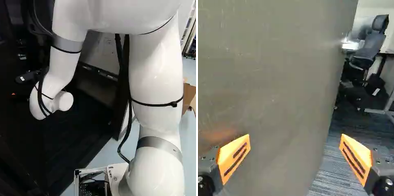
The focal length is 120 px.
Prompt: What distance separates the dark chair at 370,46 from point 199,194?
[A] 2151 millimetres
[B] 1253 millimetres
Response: A

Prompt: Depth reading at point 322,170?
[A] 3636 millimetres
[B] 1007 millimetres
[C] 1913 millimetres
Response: B

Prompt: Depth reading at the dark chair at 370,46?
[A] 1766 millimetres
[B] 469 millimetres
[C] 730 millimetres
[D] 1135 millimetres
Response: A

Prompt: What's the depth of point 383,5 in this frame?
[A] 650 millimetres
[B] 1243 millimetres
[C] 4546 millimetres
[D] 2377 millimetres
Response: D

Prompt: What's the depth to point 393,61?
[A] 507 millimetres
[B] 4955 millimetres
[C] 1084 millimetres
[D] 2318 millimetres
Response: D

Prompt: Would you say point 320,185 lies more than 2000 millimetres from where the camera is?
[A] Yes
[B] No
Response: B

